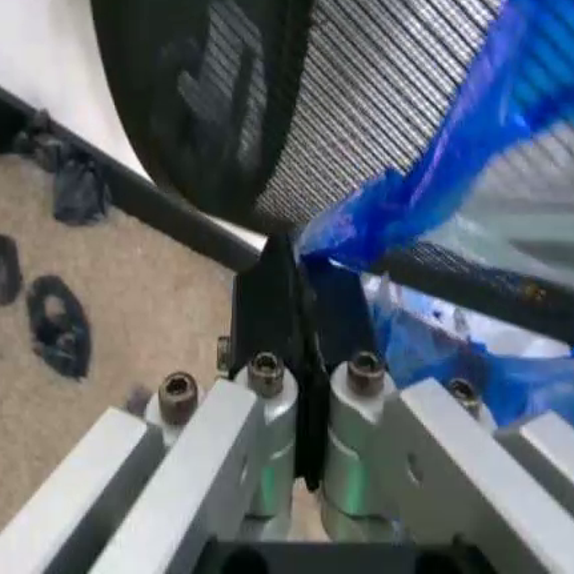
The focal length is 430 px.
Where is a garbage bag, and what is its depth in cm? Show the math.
Position in the image: (59, 324)
Endpoints: (31, 331), (88, 323)
Apparent size = √((88 - 31)² + (331 - 323)²) = 58 px
Real size ≈ 5.7 cm
Depth = focal length × real size / apparent size = 430 × 5.7 / 58 = 42.3 cm
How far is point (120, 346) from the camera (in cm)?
48.0
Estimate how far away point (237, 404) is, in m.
0.079
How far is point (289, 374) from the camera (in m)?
0.094
